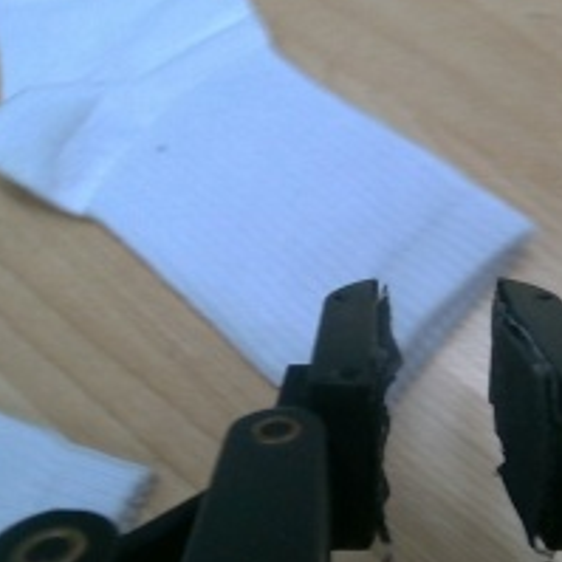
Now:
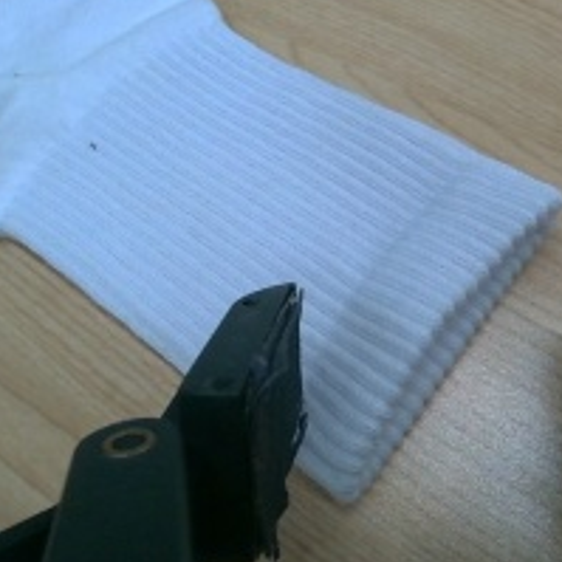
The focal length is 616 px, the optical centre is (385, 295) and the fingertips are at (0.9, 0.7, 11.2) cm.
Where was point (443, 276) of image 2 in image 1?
[432, 282]
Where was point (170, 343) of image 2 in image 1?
[219, 316]
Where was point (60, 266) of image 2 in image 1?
[134, 247]
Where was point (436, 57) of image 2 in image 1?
[447, 90]
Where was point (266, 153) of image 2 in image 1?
[301, 166]
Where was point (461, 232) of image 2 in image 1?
[449, 248]
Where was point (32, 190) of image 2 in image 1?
[112, 182]
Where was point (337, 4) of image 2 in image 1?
[368, 33]
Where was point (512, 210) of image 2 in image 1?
[490, 234]
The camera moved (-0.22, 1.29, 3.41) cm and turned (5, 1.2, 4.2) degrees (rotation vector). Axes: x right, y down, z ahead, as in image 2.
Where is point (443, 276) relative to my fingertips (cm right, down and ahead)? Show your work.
Same point in image 1: (432, 282)
Lens distortion: small
With the camera's turn undone = (432, 282) rotated by (-5, -1.2, -4.2) degrees = (420, 333)
Parallax in y = 333 − 276 = 57 px
Pixels from centre = 333 − 295 = 38 px
Depth = (focal length × move down − pixels from centre × move ahead) / parallax = (616 × 1.29 − 38 × 3.41) / 57 = (794.64 − 129.58) / 57 = 665.06 / 57 = 11.7 cm
Right of the camera = (x − centre x) × depth / focal length = (443 − 385) × 11.7 / 616 = 1.1 cm
Down from the camera = (y − centre y) × depth / focal length = (276 − 295) × 11.7 / 616 = -0.4 cm
Offset = (right, down, depth) − fingertips = (1.1, -0.4, 11.7) − (0.9, 0.7, 11.2) = (0.2, -1.1, 0.5) cm
Between the fingers? maybe
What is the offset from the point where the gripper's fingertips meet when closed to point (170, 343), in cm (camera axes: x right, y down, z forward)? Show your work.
Same point in image 1: (219, 316)
Lens distortion: small
With the camera's turn undone = (219, 316) rotated by (-5, -1.2, -4.2) degrees = (208, 383)
Parallax in y = 383 − 343 = 40 px
Pixels from centre = 383 − 295 = 88 px
Depth = (focal length × move down − pixels from centre × move ahead) / parallax = (616 × 1.29 − 88 × 3.41) / 40 = (794.64 − 300.08) / 40 = 494.56 / 40 = 12.4 cm
Right of the camera = (x − centre x) × depth / focal length = (170 − 385) × 12.4 / 616 = -4.3 cm
Down from the camera = (y − centre y) × depth / focal length = (343 − 295) × 12.4 / 616 = 1.0 cm
Offset = (right, down, depth) − fingertips = (-4.3, 1.0, 12.4) − (0.9, 0.7, 11.2) = (-5.2, 0.3, 1.2) cm
Between the fingers? no
